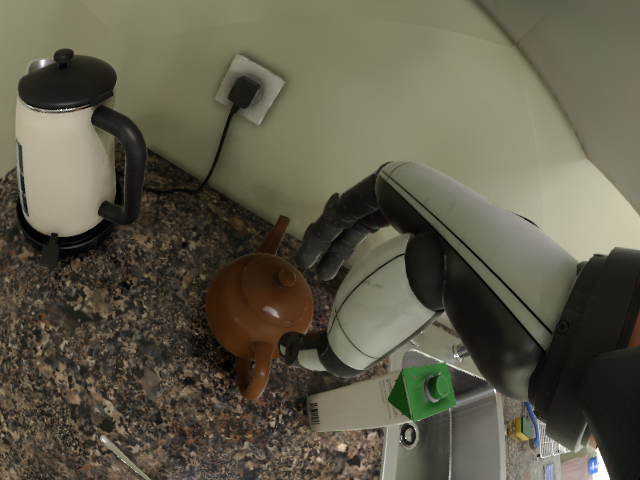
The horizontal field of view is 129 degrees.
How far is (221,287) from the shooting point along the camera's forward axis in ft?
1.000

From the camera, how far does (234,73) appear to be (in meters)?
0.347

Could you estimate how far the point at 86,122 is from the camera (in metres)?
0.195

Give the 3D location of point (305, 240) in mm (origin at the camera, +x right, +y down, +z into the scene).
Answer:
(-13, 0, 244)

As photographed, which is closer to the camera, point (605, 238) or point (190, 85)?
point (190, 85)

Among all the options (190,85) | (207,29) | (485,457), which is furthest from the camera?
(485,457)

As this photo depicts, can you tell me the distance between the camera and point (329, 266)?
0.842 feet

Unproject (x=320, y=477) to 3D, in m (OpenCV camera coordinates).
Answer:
(0.001, 0.343, 0.309)

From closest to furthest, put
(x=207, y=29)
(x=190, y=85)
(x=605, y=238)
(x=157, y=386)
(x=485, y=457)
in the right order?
(x=157, y=386) < (x=207, y=29) < (x=190, y=85) < (x=605, y=238) < (x=485, y=457)

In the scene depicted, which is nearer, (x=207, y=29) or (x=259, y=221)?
(x=207, y=29)

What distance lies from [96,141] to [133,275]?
190 mm

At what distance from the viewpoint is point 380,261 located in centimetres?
10.7

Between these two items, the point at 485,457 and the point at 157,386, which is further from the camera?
the point at 485,457

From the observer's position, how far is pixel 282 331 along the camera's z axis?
30.4 centimetres

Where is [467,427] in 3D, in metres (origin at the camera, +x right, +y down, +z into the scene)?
(0.467, 0.594, 0.675)

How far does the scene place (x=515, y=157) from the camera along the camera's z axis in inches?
14.41

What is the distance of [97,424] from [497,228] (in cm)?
39.5

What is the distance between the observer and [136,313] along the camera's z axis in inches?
12.16

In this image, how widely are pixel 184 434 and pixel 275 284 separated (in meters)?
0.223

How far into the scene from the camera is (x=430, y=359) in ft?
1.968

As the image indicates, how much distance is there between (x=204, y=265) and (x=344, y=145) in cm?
28.3

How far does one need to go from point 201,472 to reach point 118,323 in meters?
0.212

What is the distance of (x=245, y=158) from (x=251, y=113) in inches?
3.46
